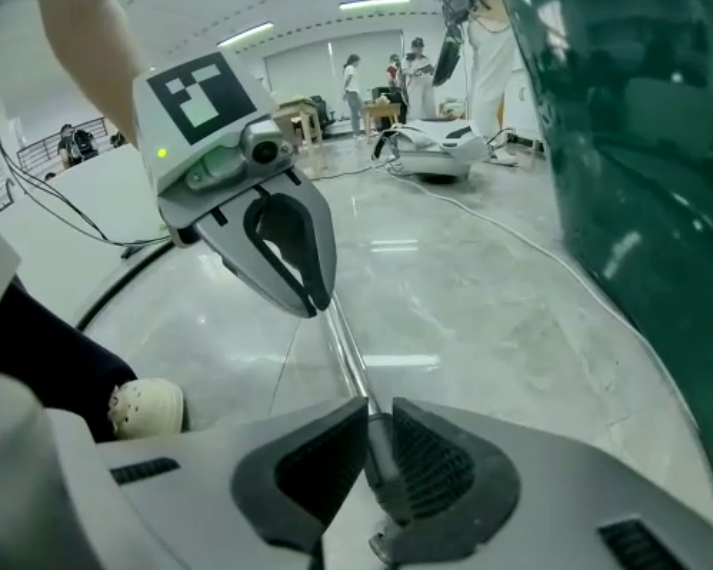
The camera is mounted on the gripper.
i need the depth for the point at (366, 210)
I need it in cm. Roughly is fine. Don't use digits. sixty-six centimetres
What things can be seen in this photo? Two grippers, a shiny metal rod, a shoe, cables, wooden tables, a white machine on the floor, a large green surface and several people.
Q: distance between the point at (373, 357) and the wand at (346, 353)? I need it in cm. Roughly is fine. Don't use digits. four centimetres
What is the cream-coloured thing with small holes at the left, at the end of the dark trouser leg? A clog-style shoe
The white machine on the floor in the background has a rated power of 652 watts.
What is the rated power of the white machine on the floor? 652 watts
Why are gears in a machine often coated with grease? Grease cuts friction and wear between the gear teeth as they turn.
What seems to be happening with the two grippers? Both are handling a metal rod
